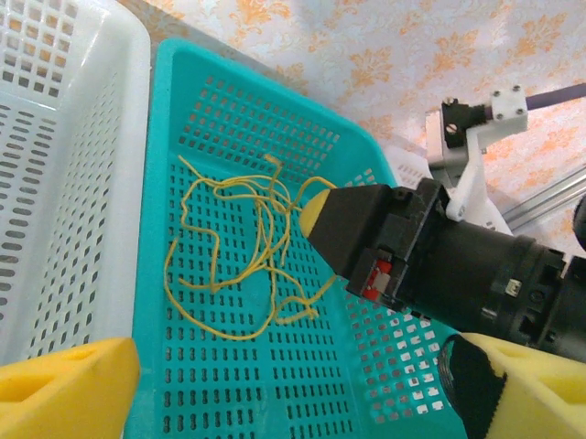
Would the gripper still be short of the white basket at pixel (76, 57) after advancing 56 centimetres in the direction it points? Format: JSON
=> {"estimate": false}
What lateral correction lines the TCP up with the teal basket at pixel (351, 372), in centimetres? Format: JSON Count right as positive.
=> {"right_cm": 5.6}
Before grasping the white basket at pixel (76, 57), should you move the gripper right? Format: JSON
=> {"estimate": false}
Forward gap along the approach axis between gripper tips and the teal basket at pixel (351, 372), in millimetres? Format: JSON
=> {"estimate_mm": 178}
